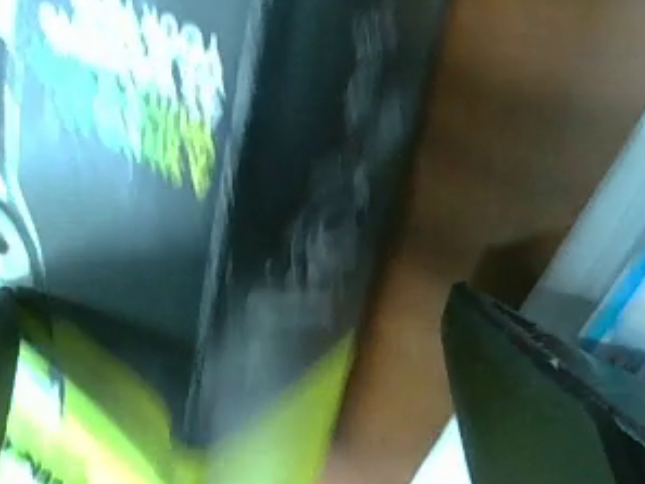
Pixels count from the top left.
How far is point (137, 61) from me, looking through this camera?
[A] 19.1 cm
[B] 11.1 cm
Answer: B
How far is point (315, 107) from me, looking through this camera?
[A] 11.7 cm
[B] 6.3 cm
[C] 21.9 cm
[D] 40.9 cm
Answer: A
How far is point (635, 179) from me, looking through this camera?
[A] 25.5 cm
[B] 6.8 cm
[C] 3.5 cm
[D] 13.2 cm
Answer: D
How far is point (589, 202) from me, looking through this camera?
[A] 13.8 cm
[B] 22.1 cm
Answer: A
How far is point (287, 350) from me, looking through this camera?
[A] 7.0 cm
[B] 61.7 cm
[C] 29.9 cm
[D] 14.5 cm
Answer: D
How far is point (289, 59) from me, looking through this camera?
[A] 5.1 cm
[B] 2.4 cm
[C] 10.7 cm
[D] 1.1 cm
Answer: C
